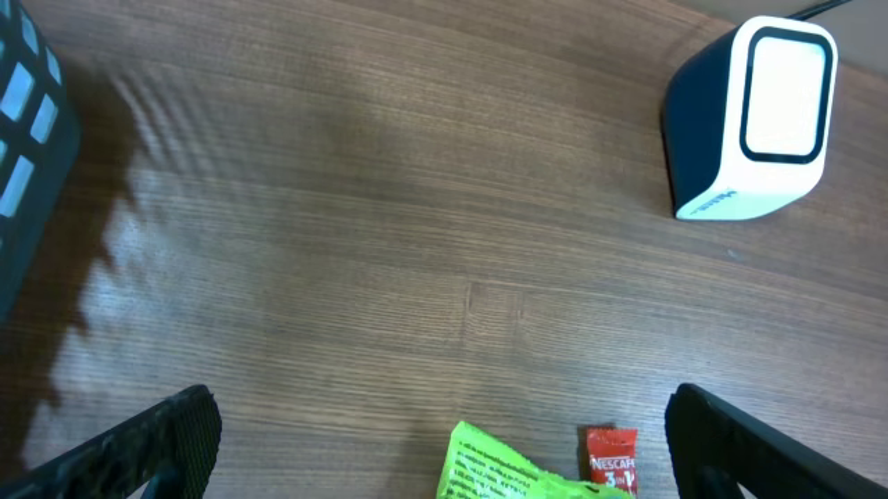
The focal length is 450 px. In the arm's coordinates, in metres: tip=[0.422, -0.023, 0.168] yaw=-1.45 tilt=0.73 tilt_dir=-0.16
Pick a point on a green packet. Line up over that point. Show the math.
Green packet: pixel (489, 471)
Where the gripper would land: (369, 378)
Offset right in the image ≈ 0.065 m
Offset up in the image ≈ -0.048 m
Image right, in the arm's axes = (cos(yaw), sin(yaw)) = (cos(-1.45), sin(-1.45)) = (0.121, -0.993)
Image up, in the arm's axes = (-sin(yaw), cos(yaw)) = (0.993, 0.121)
Move = offset right × image right + offset up × image up = 0.065 × (0.121, -0.993) + (-0.048) × (0.993, 0.121) = (-0.040, -0.070) m
Goal = tip + move = (0.422, -0.023) + (-0.040, -0.070) = (0.382, -0.093) m
Length of the move = √((-0.040)² + (-0.070)²) = 0.081 m
Lined up before moving (within 0.02 m)? 0.081 ≥ 0.02, so no
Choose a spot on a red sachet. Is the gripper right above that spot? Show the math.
Red sachet: pixel (608, 442)
Where the gripper would land: (369, 378)
Offset right in the image ≈ 0.153 m
Offset up in the image ≈ -0.040 m
Image right, in the arm's axes = (cos(yaw), sin(yaw)) = (cos(-1.45), sin(-1.45)) = (0.121, -0.993)
Image up, in the arm's axes = (-sin(yaw), cos(yaw)) = (0.993, 0.121)
Move = offset right × image right + offset up × image up = 0.153 × (0.121, -0.993) + (-0.040) × (0.993, 0.121) = (-0.021, -0.157) m
Goal = tip + move = (0.422, -0.023) + (-0.021, -0.157) = (0.401, -0.180) m
Length of the move = √((-0.021)² + (-0.157)²) = 0.158 m
Lined up (within 0.02 m)? 0.158 ≥ 0.02, so no
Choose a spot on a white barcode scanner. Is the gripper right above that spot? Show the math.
White barcode scanner: pixel (747, 104)
Where the gripper would land: (369, 378)
Offset right in the image ≈ 0.229 m
Offset up in the image ≈ 0.174 m
Image right, in the arm's axes = (cos(yaw), sin(yaw)) = (cos(-1.45), sin(-1.45)) = (0.121, -0.993)
Image up, in the arm's axes = (-sin(yaw), cos(yaw)) = (0.993, 0.121)
Move = offset right × image right + offset up × image up = 0.229 × (0.121, -0.993) + 0.174 × (0.993, 0.121) = (0.200, -0.206) m
Goal = tip + move = (0.422, -0.023) + (0.200, -0.206) = (0.622, -0.229) m
Length of the move = √(0.200² + (-0.206)²) = 0.287 m
Lined up (within 0.02 m)? 0.287 ≥ 0.02, so no
